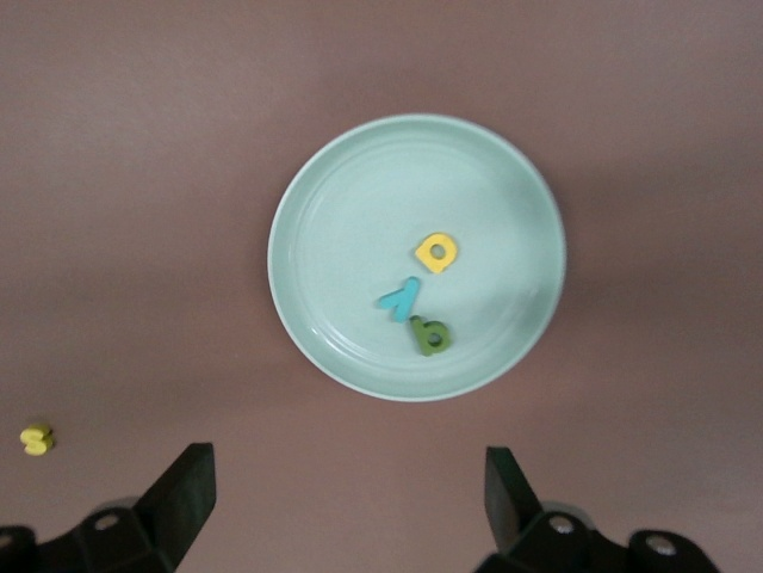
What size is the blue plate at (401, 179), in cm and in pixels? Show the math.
Real span ≈ 19.8 cm
Opposite edges: (268, 257), (564, 257)
Span in the image = 564 − 268 = 296 px
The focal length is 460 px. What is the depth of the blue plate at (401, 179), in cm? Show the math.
Distance = focal length × real span / span in the image = 460 × 19.8 / 296 = 30.8 cm
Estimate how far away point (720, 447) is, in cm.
37.5
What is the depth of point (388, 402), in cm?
37.2
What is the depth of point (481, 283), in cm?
33.2
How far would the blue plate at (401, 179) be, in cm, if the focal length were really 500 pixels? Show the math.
Distance = focal length × real span / span in the image = 500 × 19.8 / 296 = 33.4 cm
